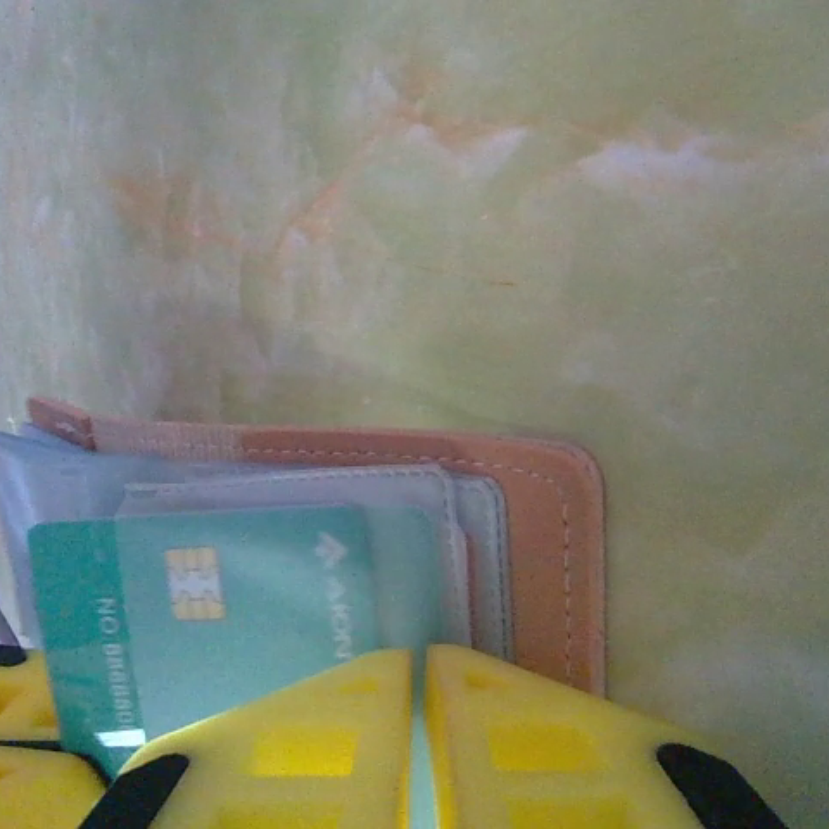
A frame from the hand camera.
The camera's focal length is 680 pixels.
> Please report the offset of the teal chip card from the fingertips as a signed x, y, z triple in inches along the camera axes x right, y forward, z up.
-1.3, 0.4, 0.3
